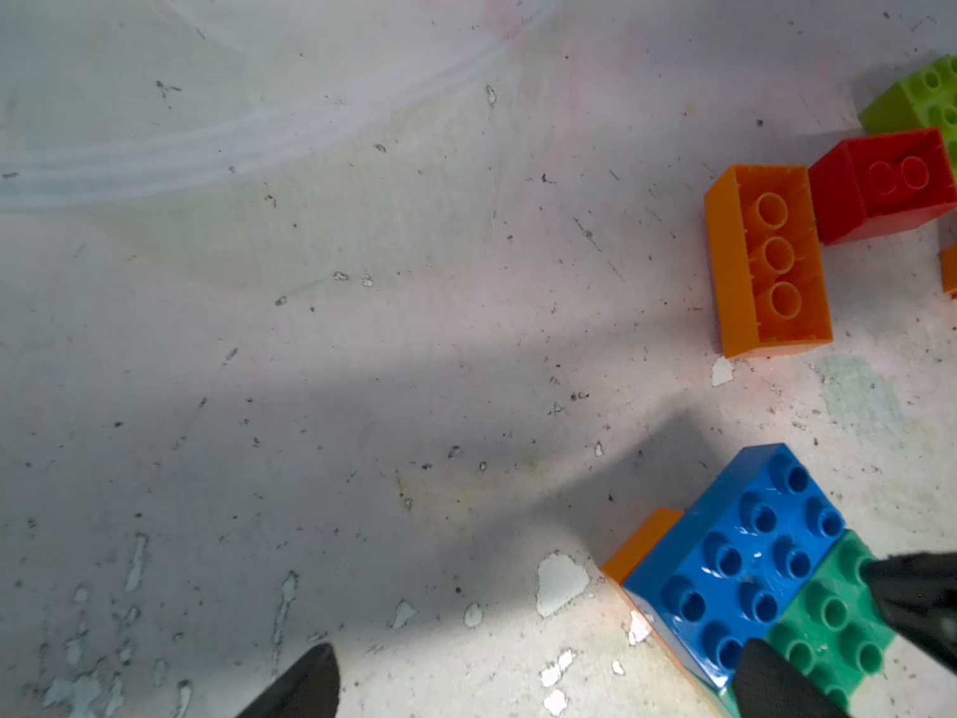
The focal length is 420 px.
- d(the green brick seen at <831, 636>, the blue brick seen at <722, 575>) (centimeters): 4.0
- closest between the orange brick seen at <772, 304> and the green brick seen at <831, 636>: green brick
- the orange brick seen at <772, 304> longest dimension (centimeters): 6.5
- the blue brick seen at <722, 575> range from camera (centimeters): 11.5
